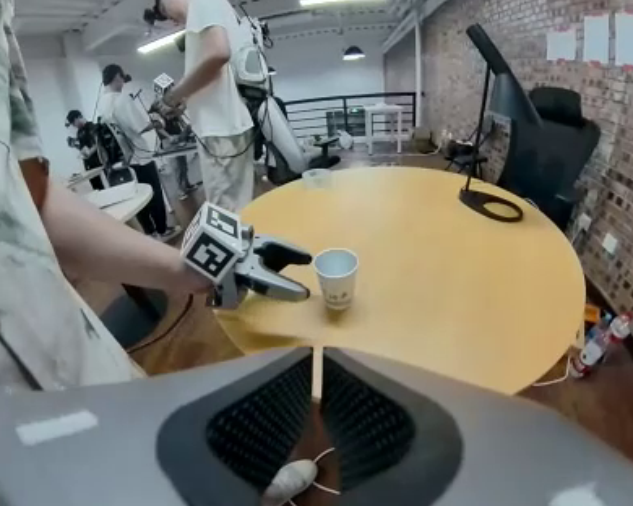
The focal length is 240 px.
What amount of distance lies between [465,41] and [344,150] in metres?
2.47

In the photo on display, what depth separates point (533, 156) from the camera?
3.238 feet

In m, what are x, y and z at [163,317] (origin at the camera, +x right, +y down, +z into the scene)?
(-0.958, 0.416, 1.399)

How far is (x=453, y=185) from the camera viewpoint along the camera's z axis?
2.586ft

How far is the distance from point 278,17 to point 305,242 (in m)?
4.89

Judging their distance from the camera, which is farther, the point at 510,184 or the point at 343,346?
the point at 510,184

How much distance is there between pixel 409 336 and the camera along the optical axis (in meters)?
0.36

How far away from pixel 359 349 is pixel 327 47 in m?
5.51

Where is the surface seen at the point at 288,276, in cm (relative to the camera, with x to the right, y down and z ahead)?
(-5.8, 4.9, 50.3)

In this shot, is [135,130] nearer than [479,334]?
No

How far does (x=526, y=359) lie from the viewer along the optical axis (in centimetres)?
28.4

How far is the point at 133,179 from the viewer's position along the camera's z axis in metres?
1.67

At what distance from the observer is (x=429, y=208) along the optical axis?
67.6 centimetres

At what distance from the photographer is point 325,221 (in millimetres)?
675

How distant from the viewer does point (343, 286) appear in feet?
1.25

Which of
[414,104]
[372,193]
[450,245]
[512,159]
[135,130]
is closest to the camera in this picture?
[450,245]

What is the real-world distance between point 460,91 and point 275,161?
8.236 ft

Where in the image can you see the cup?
[336, 276]
